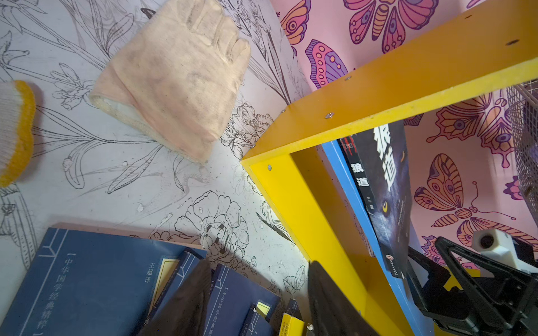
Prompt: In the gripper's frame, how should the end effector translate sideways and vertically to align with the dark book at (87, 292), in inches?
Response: 5.2 inches to the left / 2.4 inches down

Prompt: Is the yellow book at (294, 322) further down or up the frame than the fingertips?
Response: down

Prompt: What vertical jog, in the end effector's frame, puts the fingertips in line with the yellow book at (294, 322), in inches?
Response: 7.6 inches down

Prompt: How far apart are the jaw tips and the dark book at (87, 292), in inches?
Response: 5.9 inches

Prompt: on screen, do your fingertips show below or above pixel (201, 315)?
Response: above

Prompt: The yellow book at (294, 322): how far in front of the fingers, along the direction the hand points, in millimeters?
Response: 70 millimeters

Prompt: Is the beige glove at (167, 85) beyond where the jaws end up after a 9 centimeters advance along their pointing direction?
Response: yes

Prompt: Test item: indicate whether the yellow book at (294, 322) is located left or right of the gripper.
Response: right

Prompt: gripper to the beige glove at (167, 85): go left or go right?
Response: left

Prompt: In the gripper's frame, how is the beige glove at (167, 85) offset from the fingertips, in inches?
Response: 4.1 inches to the left / 2.5 inches up / 7.1 inches forward

